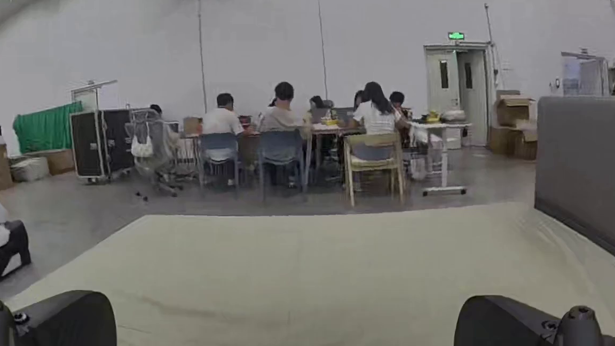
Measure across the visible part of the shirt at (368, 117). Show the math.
True size ~ 42.9 cm
Endpoints: (353, 113), (394, 124)
Apparent size = sqrt((394 - 353)**2 + (124 - 113)**2) = 42 px
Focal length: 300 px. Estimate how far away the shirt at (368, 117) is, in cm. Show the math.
Distance = focal length * true size / apparent size = 300 * 42.9 / 42 = 306.4 cm
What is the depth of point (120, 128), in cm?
510.4
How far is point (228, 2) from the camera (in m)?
5.874
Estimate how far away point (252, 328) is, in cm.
63.8
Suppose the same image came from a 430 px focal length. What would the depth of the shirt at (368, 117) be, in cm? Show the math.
Distance = focal length * true size / apparent size = 430 * 42.9 / 42 = 439.2 cm
